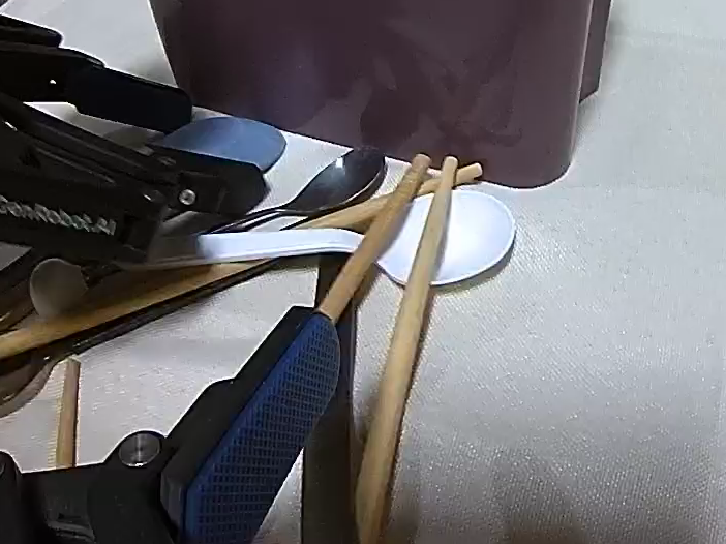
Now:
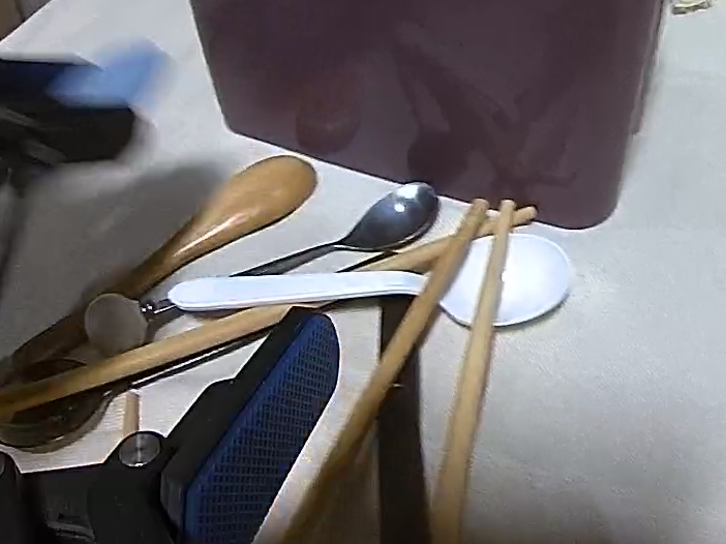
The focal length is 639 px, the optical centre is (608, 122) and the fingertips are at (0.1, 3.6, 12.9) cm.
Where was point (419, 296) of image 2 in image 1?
[355, 255]
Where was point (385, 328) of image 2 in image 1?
[320, 288]
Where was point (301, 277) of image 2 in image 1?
[242, 236]
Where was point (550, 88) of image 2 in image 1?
[499, 46]
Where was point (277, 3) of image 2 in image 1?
out of view
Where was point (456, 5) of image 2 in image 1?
out of view
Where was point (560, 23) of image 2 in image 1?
out of view
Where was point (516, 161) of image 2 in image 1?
[463, 120]
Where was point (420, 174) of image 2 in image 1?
[371, 138]
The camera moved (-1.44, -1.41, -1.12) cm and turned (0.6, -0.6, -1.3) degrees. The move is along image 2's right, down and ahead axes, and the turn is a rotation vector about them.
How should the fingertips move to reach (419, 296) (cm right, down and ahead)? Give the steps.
In image 1: (355, 255)
Lens distortion: too large to triangulate
Estimated depth ≈ 18.7 cm
Right of the camera ≈ -5.8 cm
Down from the camera ≈ 5.4 cm
Offset = (right, down, depth) - fingertips = (-5.8, 5.4, 18.7) - (0.1, 3.6, 12.9) = (-5.9, 1.8, 5.8) cm
Between the fingers? no
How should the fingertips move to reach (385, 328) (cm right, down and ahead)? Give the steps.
In image 1: (320, 288)
Lens distortion: too large to triangulate
Estimated depth ≈ 18.4 cm
Right of the camera ≈ -7.0 cm
Down from the camera ≈ 6.4 cm
Offset = (right, down, depth) - fingertips = (-7.0, 6.4, 18.4) - (0.1, 3.6, 12.9) = (-7.1, 2.8, 5.5) cm
Between the fingers? no
